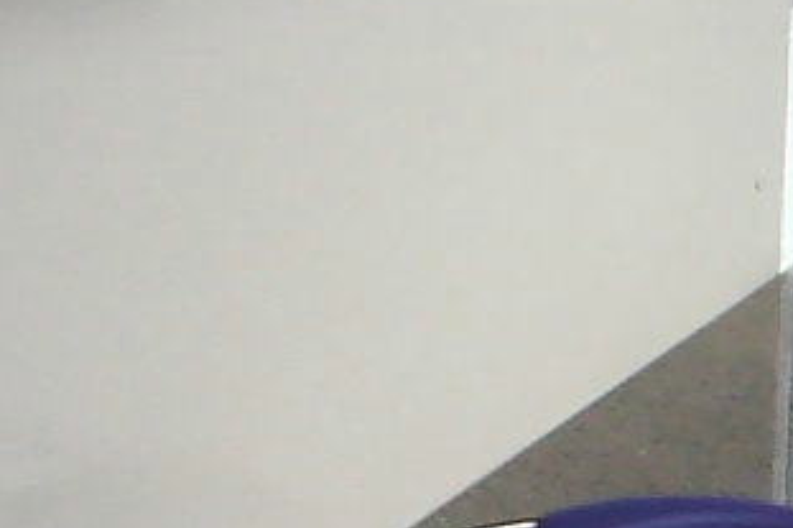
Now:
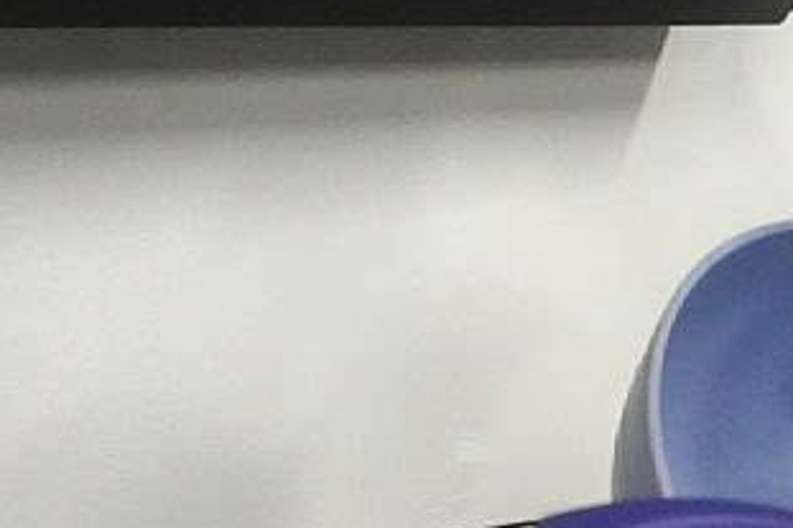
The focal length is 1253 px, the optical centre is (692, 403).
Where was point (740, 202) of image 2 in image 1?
[372, 38]
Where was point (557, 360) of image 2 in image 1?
[126, 313]
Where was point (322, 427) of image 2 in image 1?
out of view
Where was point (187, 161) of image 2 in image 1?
out of view
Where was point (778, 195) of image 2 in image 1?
[429, 22]
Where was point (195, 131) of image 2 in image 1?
out of view
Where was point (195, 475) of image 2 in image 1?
out of view
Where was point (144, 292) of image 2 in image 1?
out of view
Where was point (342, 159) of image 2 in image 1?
out of view
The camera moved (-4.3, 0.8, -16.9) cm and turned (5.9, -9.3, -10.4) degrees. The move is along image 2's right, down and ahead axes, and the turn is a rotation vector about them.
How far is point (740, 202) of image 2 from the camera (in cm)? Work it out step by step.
Same point in image 1: (372, 38)
Lens distortion: small
Corrected for the turn = (372, 38) rotated by (-5.9, 9.3, 10.4) degrees = (642, 150)
Parallax in x = 642 − 740 = -98 px
Pixels from centre = 642 − 692 = -50 px
Depth = (focal length × move right − pixels from centre × move ahead) ÷ parallax = (1253 × (-4.3) − (-50) × (-16.9)) ÷ (-98) = (-5387.9 − 845) ÷ (-98) = -6232.9 ÷ (-98) = 63.6 cm
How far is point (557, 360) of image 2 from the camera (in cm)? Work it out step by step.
Same point in image 1: (126, 313)
Lens distortion: small
Corrected for the turn = (126, 313) rotated by (-5.9, 9.3, 10.4) degrees = (370, 366)
Parallax in x = 370 − 557 = -187 px
Pixels from centre = 370 − 692 = -322 px
Depth = (focal length × move right − pixels from centre × move ahead) ÷ parallax = (1253 × (-4.3) − (-322) × (-16.9)) ÷ (-187) = (-5387.9 − 5441.8) ÷ (-187) = -10829.7 ÷ (-187) = 57.9 cm
